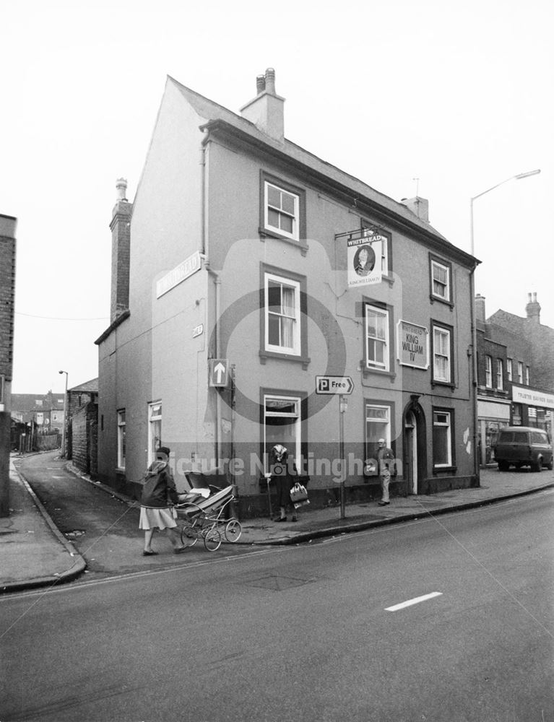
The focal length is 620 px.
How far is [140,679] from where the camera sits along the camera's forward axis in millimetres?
4645

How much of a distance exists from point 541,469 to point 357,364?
17.7 m

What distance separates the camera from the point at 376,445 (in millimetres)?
18562

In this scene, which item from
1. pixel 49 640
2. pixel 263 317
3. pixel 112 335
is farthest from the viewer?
pixel 112 335

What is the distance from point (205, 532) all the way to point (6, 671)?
6.05 meters

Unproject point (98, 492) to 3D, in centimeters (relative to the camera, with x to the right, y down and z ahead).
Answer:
(-576, 423, 1997)

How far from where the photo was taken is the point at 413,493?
20.3 m

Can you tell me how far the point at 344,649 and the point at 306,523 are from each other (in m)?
8.42

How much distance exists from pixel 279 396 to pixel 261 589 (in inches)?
323

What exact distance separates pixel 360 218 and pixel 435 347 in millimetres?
5982

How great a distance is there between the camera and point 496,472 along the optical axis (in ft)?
97.5

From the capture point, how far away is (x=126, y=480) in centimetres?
1912

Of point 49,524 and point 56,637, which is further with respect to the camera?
point 49,524

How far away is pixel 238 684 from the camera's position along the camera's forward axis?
4.48 meters

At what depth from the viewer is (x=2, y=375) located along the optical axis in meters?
13.9

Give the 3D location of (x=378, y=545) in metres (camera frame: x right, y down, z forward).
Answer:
(1.78, 3.23, 10.82)

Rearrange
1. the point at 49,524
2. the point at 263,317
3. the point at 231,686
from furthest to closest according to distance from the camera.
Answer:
the point at 263,317, the point at 49,524, the point at 231,686

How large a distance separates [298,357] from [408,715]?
482 inches

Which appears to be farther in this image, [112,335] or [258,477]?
[112,335]

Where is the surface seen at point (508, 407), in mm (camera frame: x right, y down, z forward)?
(13278, 2668, 35406)

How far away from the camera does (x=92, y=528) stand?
13234mm

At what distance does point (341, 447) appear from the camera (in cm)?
1426

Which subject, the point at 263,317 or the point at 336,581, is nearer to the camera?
the point at 336,581
